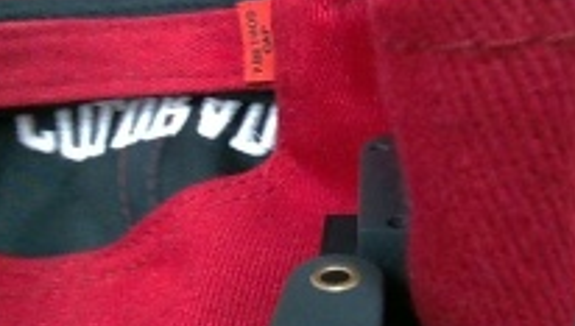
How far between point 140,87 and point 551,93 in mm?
152

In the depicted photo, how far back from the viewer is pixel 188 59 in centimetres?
18.5

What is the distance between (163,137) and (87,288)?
0.048m

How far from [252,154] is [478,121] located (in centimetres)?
12.9

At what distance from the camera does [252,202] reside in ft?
0.571

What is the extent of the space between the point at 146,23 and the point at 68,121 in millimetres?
41

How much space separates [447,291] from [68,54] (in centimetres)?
15.8

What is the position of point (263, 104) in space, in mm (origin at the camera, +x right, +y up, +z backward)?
(-6, 17, -184)

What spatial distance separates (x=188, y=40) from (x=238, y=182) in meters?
0.045

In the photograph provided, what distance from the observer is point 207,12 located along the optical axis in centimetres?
18.2

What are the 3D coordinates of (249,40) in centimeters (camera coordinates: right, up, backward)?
(-1.0, 3.5, -17.8)

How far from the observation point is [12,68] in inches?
7.78

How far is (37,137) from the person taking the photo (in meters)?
0.204

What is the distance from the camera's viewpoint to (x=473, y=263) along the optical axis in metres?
0.061

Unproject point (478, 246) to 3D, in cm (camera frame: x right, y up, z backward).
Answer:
(2.0, -0.9, -6.1)

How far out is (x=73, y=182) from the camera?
0.195 metres

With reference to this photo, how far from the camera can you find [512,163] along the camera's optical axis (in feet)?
0.184

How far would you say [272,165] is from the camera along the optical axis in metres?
0.176
